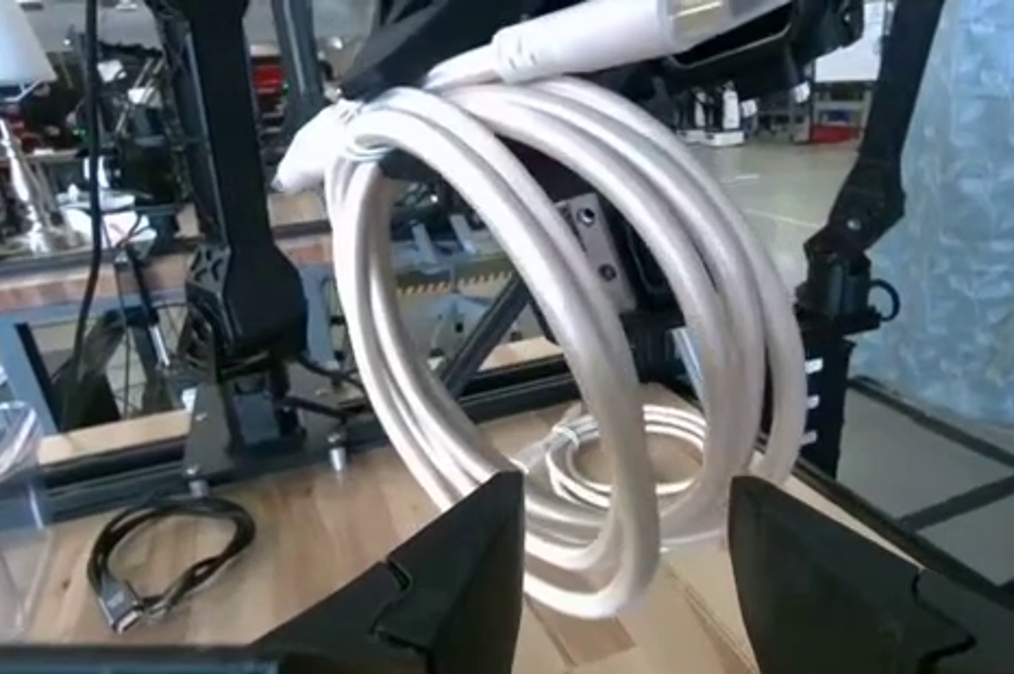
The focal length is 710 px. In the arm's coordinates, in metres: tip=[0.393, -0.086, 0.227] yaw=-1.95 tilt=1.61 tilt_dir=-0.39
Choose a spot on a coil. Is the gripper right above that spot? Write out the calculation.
Coil: at (586, 351)
Spot straight below the gripper: below the image
Error right in the image: about -0.005 m
Error up in the image: about 0.024 m
Image right, in the arm's axes = (cos(yaw), sin(yaw)) = (cos(-1.95), sin(-1.95)) = (-0.370, -0.929)
Image up, in the arm's axes = (-sin(yaw), cos(yaw)) = (0.929, -0.370)
Move = error right * image right + error up * image up = -0.005 * (-0.370, -0.929) + 0.024 * (0.929, -0.370) = (0.024, -0.004) m
Goal = tip + move = (0.393, -0.086) + (0.024, -0.004) = (0.417, -0.090) m
Distance to move = sqrt(0.024^2 + (-0.004)^2) = 0.024 m
Lined up (within 0.02 m)? 0.024 >= 0.02, so no
